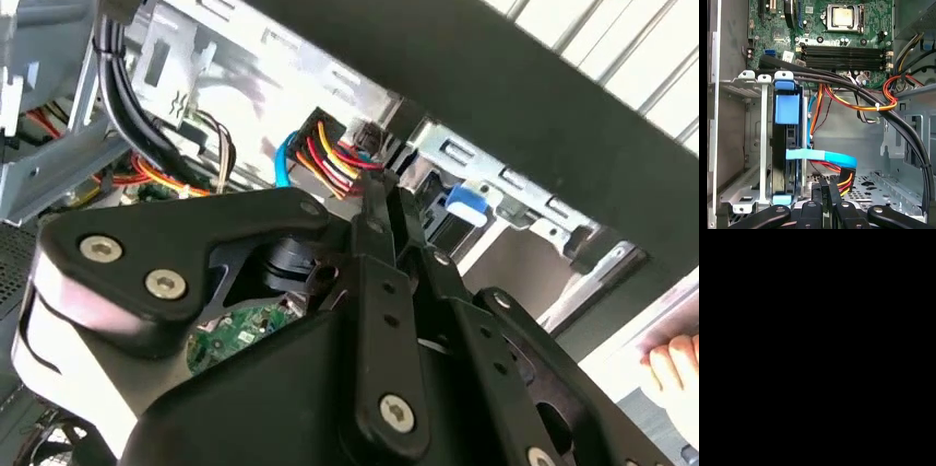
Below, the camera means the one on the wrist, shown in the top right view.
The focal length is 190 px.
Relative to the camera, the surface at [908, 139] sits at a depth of 22.4 cm.
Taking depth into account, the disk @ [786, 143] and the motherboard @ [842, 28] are 23.5 cm apart.
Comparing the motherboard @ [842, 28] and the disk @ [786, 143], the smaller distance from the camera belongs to the disk.
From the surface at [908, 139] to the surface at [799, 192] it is 13.8 cm.
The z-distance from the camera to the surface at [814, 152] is 16.7 cm.
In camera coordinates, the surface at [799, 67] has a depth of 24.7 cm.
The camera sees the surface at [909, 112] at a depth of 27.5 cm.
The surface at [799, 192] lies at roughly 18.4 cm from the camera.
